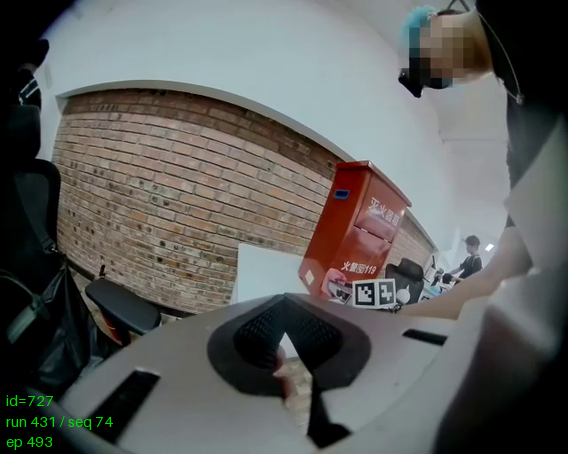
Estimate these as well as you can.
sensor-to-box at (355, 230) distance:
0.43 m
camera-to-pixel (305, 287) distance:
0.53 m
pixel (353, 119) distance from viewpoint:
0.59 m
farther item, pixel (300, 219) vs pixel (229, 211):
pixel (300, 219)
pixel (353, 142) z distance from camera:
0.63 m
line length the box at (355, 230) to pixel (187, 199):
0.79 m
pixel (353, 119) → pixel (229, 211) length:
0.88 m
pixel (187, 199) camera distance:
0.61 m
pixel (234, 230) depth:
0.73 m
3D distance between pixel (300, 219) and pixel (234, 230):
0.40 m
